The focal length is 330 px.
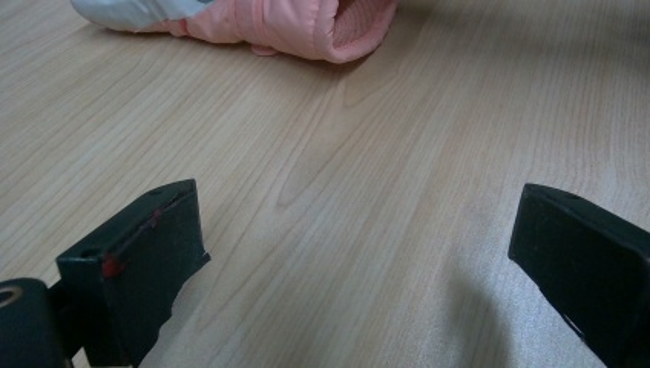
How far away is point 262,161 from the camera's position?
0.472ft

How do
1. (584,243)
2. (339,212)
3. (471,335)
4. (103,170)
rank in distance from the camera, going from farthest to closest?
(103,170) > (339,212) > (471,335) > (584,243)

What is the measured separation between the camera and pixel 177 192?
8.3 cm

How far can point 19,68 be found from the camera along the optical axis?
203mm

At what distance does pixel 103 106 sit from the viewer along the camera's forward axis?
6.89 inches

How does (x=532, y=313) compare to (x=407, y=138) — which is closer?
(x=532, y=313)

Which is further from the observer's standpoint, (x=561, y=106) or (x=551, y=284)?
(x=561, y=106)

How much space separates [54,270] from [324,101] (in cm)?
13.0

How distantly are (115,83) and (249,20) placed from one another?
86 millimetres

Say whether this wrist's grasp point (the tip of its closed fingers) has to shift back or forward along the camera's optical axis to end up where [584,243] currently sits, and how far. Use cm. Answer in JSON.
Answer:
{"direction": "back", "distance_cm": 4.6}

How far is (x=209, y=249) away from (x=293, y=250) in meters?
0.03

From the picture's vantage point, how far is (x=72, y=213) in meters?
0.14

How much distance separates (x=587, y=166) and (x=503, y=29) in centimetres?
9.2

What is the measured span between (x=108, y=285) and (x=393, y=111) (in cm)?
12.8

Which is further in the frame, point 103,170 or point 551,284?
point 103,170

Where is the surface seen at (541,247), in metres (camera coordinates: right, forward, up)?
(0.052, 0.080, -0.015)

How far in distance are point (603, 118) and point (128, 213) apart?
177mm

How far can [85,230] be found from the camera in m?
0.13

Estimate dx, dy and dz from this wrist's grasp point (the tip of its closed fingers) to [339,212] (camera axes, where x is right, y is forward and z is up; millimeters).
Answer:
(-4, 13, -3)

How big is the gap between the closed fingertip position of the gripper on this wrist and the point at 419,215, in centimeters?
2.7

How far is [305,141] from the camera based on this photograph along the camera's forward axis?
14.8 cm

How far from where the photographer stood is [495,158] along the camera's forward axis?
0.438 feet

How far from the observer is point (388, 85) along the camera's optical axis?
0.16 meters

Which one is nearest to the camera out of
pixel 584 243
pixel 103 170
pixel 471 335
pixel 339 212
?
pixel 584 243

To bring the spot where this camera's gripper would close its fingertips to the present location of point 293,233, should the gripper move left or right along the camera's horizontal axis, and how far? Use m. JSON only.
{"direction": "left", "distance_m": 0.021}

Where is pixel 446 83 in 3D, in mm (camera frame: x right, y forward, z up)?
(58, 159, 48)

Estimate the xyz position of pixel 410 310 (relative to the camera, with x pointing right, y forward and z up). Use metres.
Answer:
(0.027, 0.105, -0.040)
